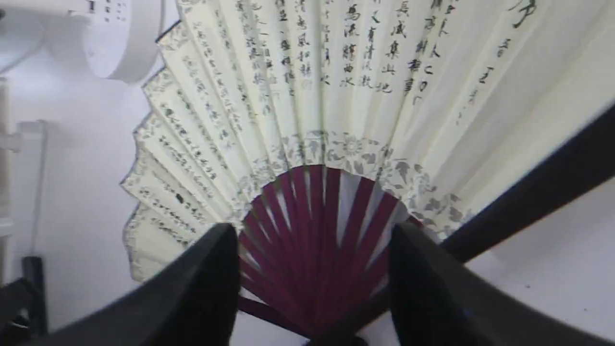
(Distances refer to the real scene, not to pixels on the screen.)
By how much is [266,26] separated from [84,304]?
0.557 meters

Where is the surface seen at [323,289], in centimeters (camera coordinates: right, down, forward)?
(0.6, 8.1, 25.3)

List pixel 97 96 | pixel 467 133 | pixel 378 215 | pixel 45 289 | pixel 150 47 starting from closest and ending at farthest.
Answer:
pixel 467 133 < pixel 378 215 < pixel 150 47 < pixel 97 96 < pixel 45 289

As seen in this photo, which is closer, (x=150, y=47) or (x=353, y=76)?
(x=353, y=76)

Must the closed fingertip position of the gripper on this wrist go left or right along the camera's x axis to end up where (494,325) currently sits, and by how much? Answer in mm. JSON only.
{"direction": "right", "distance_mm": 27}

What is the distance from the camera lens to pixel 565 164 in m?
0.162

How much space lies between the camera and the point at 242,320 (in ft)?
1.152

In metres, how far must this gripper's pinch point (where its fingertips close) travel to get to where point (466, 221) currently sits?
0.093

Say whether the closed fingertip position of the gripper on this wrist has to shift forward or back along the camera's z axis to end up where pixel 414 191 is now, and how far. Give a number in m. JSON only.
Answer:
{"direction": "forward", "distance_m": 0.083}

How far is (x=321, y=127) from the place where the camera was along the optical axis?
0.250m

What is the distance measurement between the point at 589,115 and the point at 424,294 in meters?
0.112

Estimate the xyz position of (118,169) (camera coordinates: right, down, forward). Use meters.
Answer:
(-0.233, 0.024, 0.526)

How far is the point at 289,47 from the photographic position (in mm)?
271

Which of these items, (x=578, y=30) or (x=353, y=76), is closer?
(x=578, y=30)

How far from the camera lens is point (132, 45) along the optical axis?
40.7cm

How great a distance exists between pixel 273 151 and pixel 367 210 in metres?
0.086

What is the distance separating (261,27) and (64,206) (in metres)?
0.566

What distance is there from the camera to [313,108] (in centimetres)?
25.5

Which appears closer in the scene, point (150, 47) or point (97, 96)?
point (150, 47)

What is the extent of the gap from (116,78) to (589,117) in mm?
414

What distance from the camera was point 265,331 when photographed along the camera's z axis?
0.328 meters

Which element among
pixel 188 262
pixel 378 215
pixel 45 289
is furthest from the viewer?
pixel 45 289

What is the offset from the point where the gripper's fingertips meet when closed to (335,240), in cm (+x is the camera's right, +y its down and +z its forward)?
(1.2, 2.2, 12.7)

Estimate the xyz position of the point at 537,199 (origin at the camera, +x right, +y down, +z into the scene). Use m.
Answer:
(0.086, 0.019, 0.170)

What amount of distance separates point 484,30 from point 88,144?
0.564 m

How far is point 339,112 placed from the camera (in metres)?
0.238

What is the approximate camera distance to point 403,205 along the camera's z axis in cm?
21.1
